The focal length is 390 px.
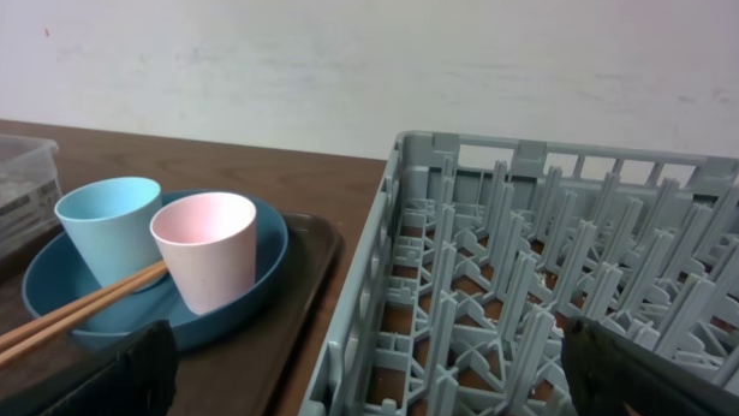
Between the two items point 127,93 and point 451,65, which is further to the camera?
point 127,93

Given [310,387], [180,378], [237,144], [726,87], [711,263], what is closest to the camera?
[310,387]

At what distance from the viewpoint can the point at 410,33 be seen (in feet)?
1.76

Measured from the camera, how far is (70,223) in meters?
0.28

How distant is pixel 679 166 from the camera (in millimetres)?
420

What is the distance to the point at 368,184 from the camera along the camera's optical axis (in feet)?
1.81

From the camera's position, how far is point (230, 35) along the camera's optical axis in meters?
0.59

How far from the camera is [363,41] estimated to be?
0.55 m

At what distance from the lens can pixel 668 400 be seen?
64mm

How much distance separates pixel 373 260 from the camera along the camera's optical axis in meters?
0.26

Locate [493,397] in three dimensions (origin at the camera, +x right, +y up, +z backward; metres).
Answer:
(0.079, -0.121, -0.248)

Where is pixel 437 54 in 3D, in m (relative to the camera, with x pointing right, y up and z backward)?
(0.095, 0.212, -0.542)

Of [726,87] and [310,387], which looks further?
[726,87]

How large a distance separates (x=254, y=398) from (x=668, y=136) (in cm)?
59.6

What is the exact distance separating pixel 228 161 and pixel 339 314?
0.47m

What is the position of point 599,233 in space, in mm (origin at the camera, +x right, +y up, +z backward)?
(254, -29, -435)

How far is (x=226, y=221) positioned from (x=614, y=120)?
1.696 feet

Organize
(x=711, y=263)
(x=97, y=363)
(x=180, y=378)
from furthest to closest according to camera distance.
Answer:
(x=711, y=263) → (x=180, y=378) → (x=97, y=363)

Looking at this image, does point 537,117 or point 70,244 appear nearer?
point 70,244

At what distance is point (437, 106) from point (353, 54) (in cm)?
14.3

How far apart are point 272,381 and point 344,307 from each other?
11.6cm

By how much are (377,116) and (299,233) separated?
0.823ft

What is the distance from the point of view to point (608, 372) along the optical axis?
0.08 metres
